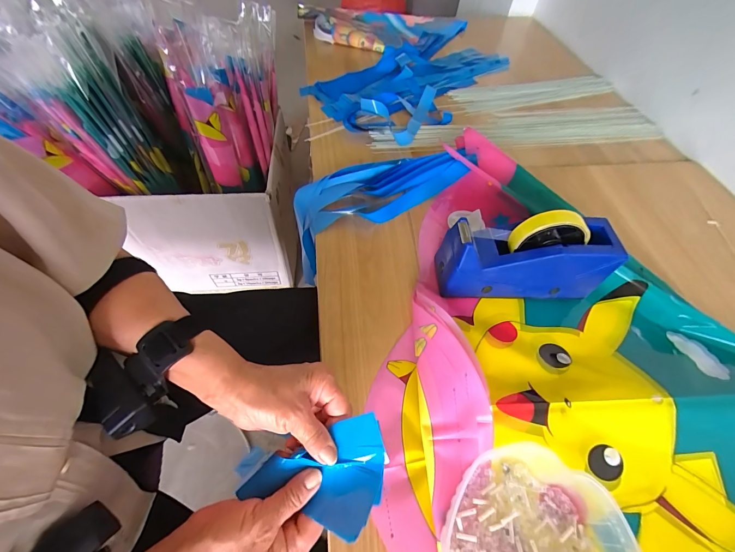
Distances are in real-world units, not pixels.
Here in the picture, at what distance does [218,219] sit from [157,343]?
1.644 feet

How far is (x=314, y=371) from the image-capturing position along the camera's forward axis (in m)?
0.281

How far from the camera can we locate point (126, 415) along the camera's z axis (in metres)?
0.244

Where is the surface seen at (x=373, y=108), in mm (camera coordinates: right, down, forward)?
(13, -354, 671)

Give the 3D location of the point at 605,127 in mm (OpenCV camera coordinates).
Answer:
(537, -334, 716)

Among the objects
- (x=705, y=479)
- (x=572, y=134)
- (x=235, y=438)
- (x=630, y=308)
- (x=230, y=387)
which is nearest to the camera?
(x=230, y=387)

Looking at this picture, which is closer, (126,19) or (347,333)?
(347,333)

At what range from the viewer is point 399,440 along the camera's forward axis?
328 mm

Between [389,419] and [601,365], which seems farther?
[601,365]

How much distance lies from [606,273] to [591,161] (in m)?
0.353

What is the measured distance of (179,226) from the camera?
0.712 m

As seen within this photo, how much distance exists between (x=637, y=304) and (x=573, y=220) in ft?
0.658

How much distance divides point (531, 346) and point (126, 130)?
0.816m

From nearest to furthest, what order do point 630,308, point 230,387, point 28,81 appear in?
point 230,387 < point 630,308 < point 28,81

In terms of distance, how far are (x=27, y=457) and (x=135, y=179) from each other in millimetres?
654

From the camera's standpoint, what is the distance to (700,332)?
0.414 meters

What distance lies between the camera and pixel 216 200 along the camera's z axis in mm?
668

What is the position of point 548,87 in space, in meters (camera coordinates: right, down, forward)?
(0.464, -0.485, 0.814)

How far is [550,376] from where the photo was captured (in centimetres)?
37.0

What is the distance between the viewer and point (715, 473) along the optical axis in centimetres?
32.6

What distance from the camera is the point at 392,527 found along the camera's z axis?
28.6 centimetres

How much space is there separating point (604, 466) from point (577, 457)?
0.093 feet

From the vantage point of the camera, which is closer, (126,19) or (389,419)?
(389,419)
